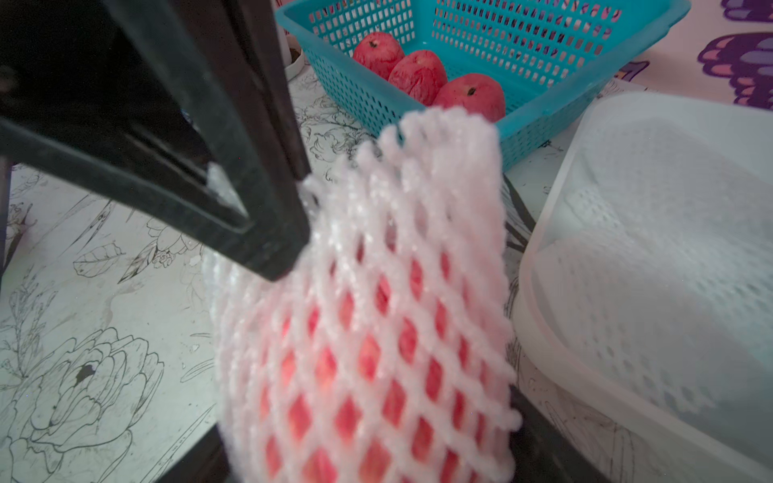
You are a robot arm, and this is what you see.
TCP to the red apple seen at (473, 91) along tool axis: 219 millimetres
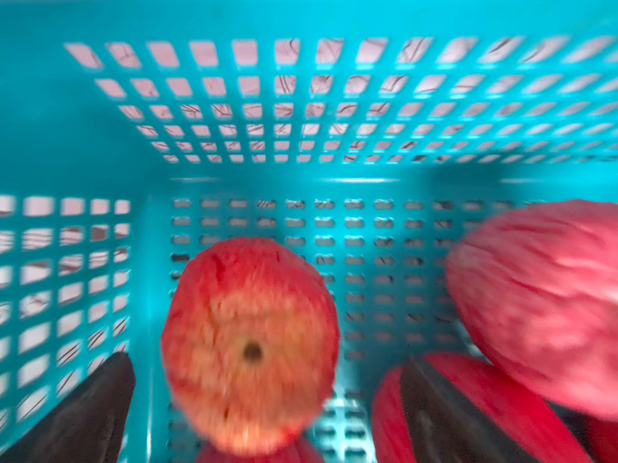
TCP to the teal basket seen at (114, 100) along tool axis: 43 millimetres
